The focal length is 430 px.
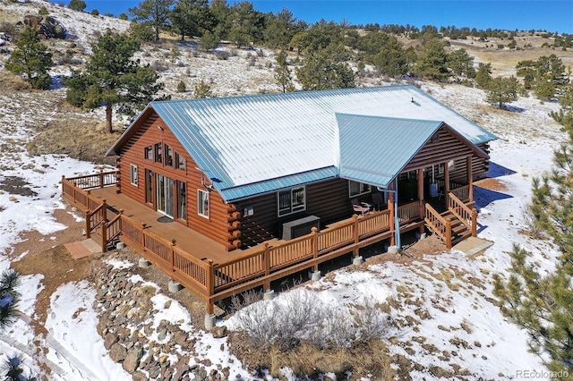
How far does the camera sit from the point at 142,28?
5628cm

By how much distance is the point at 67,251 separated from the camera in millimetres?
16891

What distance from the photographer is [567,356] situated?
8297 mm

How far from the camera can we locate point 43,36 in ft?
161

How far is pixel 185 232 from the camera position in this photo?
16344mm

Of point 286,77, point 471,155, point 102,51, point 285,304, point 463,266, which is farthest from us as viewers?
point 286,77

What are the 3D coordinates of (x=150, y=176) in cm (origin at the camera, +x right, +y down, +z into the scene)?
(-621, -63, 1947)

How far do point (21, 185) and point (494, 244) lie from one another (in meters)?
24.2

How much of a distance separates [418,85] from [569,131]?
48.0 m

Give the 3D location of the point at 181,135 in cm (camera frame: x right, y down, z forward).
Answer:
(-381, -200, 1543)

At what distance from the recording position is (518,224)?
19.9m

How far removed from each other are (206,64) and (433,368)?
48.3 meters

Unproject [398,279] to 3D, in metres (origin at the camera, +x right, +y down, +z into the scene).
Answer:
(3.80, 3.01, 14.38)

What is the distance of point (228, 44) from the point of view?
225 ft

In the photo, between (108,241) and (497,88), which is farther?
(497,88)

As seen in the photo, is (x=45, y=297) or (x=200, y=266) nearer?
(x=200, y=266)

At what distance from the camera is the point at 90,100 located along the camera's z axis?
29031 millimetres

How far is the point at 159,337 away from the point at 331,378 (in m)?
4.74

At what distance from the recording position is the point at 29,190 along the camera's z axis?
75.5 ft

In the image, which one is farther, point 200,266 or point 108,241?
point 108,241

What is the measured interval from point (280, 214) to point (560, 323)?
382 inches

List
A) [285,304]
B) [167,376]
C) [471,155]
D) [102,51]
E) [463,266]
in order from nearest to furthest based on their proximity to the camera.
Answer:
[167,376]
[285,304]
[463,266]
[471,155]
[102,51]

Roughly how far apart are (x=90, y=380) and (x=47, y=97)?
3436cm
